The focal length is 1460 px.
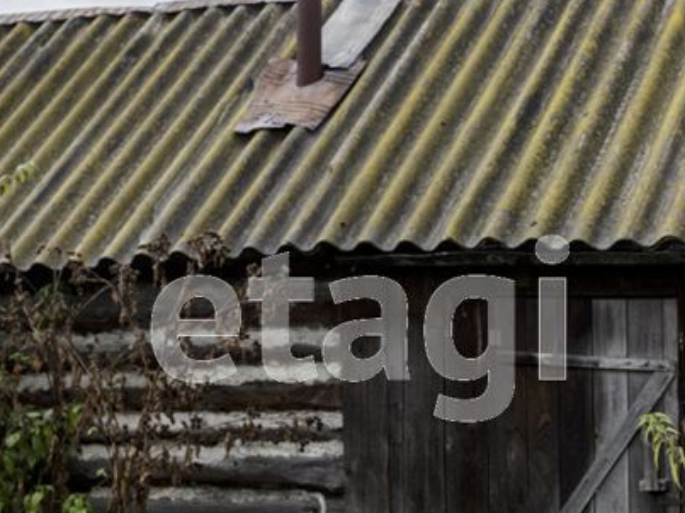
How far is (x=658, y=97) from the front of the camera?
8448mm

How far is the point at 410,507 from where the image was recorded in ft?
26.5

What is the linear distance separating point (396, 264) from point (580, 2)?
2.73 meters

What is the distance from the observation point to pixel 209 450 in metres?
8.69

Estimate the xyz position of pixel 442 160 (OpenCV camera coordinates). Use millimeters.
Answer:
(578, -551, 8422)

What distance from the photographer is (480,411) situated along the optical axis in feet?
26.0

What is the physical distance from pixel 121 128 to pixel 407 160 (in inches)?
102

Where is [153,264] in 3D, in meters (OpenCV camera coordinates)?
(-1.07, 0.04, 8.31)

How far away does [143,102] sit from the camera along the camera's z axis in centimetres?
1049

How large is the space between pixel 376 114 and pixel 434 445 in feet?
7.45

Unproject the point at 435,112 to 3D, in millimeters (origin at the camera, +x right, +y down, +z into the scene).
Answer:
(575, -880, 8995)

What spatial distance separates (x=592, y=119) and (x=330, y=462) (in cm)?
248

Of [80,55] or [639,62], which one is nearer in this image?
[639,62]

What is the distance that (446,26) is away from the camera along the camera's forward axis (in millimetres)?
9977

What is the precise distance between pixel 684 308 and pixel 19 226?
427cm

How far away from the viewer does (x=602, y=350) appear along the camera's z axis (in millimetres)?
7665

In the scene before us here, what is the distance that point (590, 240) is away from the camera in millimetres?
7283

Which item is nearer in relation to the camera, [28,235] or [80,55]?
[28,235]

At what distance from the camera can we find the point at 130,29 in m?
11.7

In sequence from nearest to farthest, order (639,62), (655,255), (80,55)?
(655,255) → (639,62) → (80,55)

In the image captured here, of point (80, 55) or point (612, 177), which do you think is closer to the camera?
point (612, 177)

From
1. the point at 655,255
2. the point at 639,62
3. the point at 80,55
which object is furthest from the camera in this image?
the point at 80,55

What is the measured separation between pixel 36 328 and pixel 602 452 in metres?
3.12
